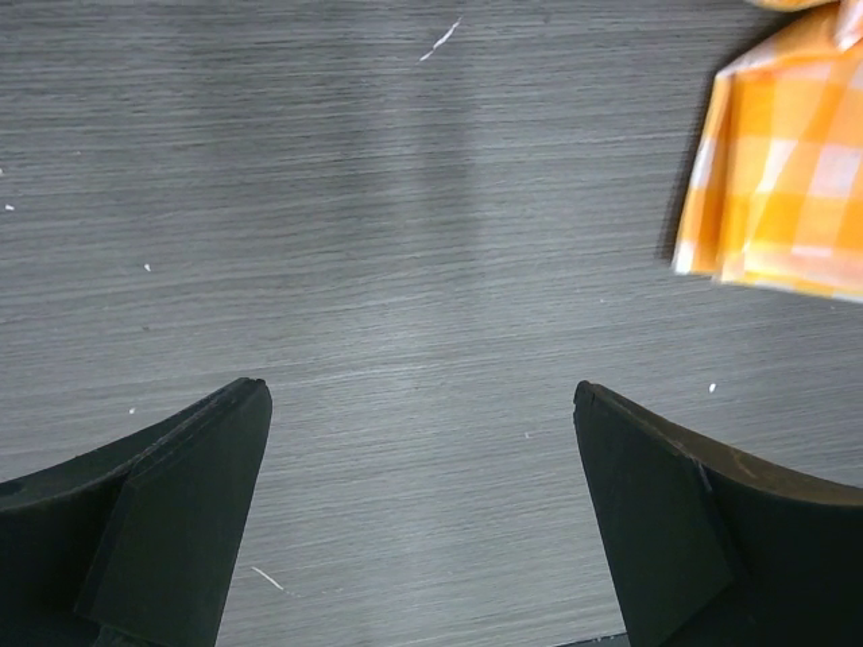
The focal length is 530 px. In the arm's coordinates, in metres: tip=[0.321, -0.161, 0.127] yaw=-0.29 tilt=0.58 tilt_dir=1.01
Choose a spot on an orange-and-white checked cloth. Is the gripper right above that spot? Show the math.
Orange-and-white checked cloth: pixel (771, 219)
Going straight down, the gripper lands at: (382, 292)
Gap right in the picture ≈ 0.200 m
Gap up in the picture ≈ 0.033 m
Picture right, in the arm's axes = (cos(yaw), sin(yaw)) = (cos(-0.29), sin(-0.29)) = (0.958, -0.286)
Picture up, in the arm's axes = (-sin(yaw), cos(yaw)) = (0.286, 0.958)
Move = gap right × picture right + gap up × picture up = 0.200 × (0.958, -0.286) + 0.033 × (0.286, 0.958) = (0.201, -0.026) m
New position = tip + move = (0.321, -0.161) + (0.201, -0.026) = (0.522, -0.187) m
Distance to move = √(0.201² + (-0.026)²) = 0.203 m
Lined up (within 0.02 m)? 0.203 ≥ 0.02, so no
